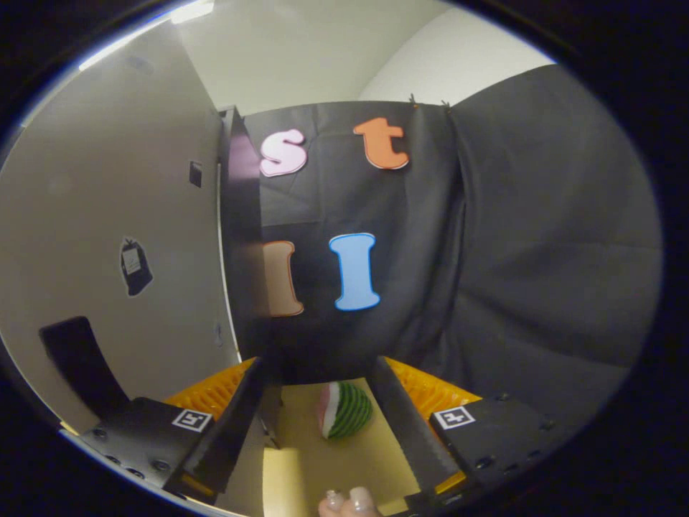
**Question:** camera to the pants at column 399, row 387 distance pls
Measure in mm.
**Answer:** This photo doesn't show any pants.

**Question:** How far is the point at column 274, row 131 to the point at column 522, row 220 in mm?
**Answer:** roughly 979 mm

**Question:** The black cloth wall at column 506, row 237 closer than 900 mm to the lens? Yes or no?
**Answer:** yes

